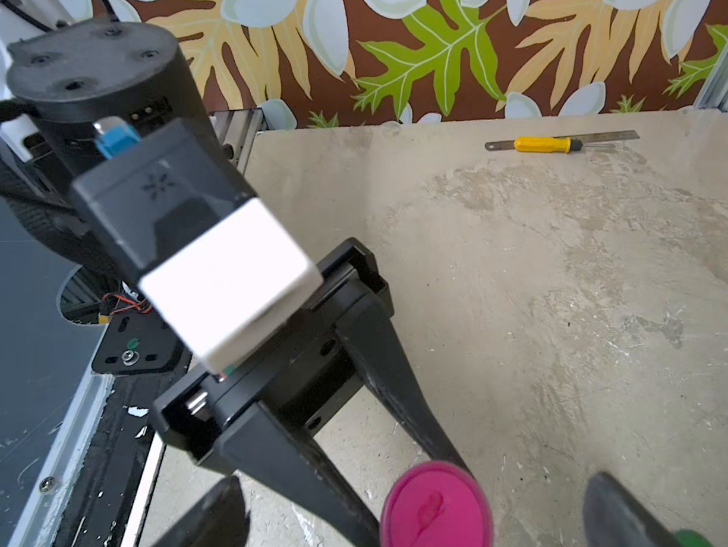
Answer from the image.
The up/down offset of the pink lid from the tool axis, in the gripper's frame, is 1.0 inches down.
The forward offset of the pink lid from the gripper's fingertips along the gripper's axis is 0.4 inches.
